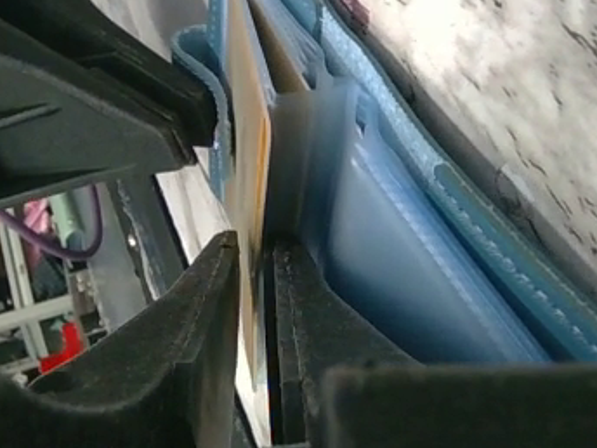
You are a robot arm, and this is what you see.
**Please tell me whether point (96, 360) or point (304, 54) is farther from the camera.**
Point (304, 54).

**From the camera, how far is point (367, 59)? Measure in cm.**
11.5 cm.

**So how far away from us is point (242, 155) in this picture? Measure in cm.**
15.7 cm.

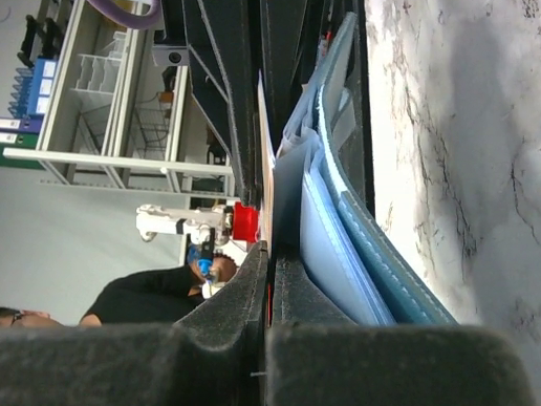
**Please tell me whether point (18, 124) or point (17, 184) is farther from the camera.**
Point (17, 184).

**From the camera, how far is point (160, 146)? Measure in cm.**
243.4 cm.

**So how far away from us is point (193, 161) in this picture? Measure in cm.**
244.7 cm.

